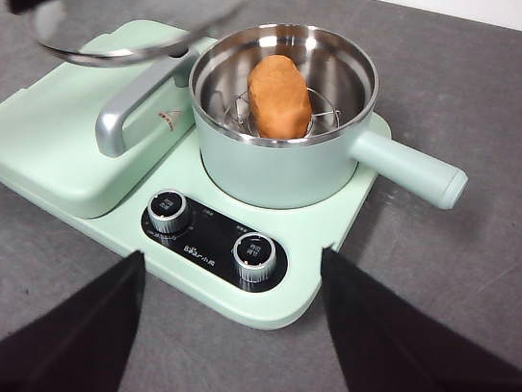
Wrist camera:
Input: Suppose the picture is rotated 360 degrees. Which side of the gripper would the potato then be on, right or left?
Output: Right
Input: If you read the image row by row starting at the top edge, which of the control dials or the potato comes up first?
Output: The potato
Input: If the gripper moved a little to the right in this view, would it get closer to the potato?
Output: Yes
